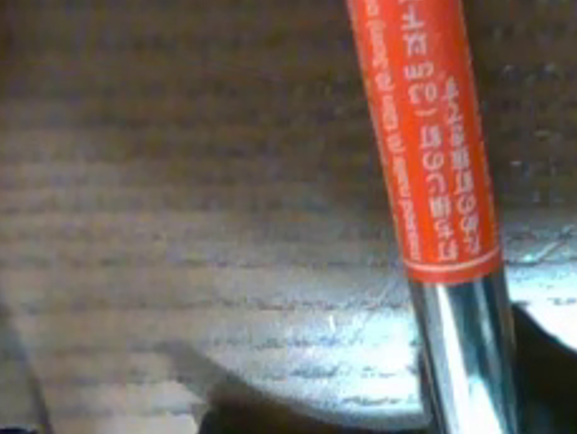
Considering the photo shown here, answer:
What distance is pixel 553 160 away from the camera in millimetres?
83

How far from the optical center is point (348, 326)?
9.5 cm

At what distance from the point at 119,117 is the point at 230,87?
12 millimetres

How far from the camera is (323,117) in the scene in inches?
3.36

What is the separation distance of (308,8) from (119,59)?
0.065 feet

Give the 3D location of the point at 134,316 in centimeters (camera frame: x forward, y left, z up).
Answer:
(9.9, 1.7, -1.1)

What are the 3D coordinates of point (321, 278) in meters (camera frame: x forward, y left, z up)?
(0.093, -0.004, -0.007)

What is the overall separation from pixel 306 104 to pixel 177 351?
34 millimetres

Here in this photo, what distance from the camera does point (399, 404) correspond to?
3.92 inches

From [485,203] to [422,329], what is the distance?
15 millimetres

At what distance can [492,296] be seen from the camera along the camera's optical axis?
0.078 m

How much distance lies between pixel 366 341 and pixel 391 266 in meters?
0.011

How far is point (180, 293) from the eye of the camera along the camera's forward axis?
0.097 meters

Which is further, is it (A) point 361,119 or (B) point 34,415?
(B) point 34,415

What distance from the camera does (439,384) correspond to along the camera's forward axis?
8.3cm

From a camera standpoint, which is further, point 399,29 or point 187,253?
point 187,253

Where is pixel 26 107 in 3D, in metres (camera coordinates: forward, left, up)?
(0.090, 0.026, 0.011)

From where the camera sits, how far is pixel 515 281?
0.089 meters

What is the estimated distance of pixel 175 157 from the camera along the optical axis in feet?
0.295
